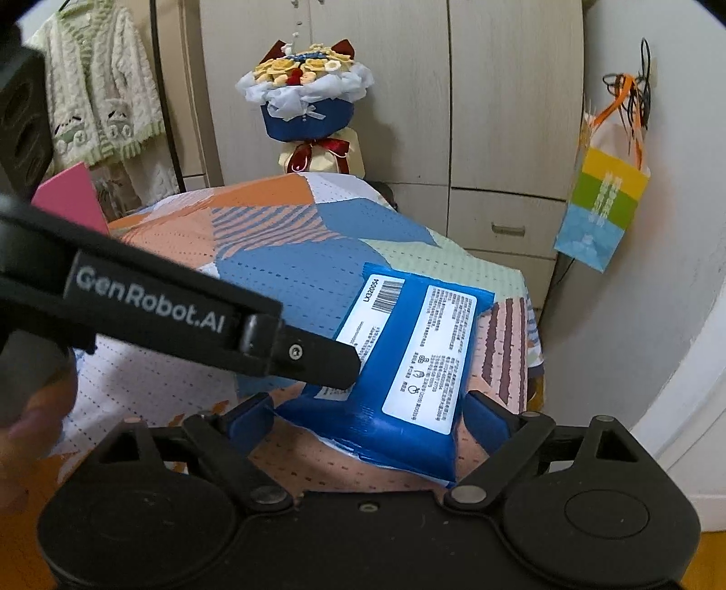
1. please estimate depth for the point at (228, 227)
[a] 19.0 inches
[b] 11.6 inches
[b] 11.6 inches
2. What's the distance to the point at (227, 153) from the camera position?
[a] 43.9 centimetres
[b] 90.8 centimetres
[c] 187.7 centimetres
[b] 90.8 centimetres
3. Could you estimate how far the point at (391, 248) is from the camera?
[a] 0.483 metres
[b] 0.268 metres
[b] 0.268 metres
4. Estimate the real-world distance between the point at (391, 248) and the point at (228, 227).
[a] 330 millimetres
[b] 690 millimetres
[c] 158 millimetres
[c] 158 millimetres
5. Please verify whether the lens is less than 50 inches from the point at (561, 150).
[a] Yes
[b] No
[a] Yes
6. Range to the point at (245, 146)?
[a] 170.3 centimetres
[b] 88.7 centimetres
[b] 88.7 centimetres
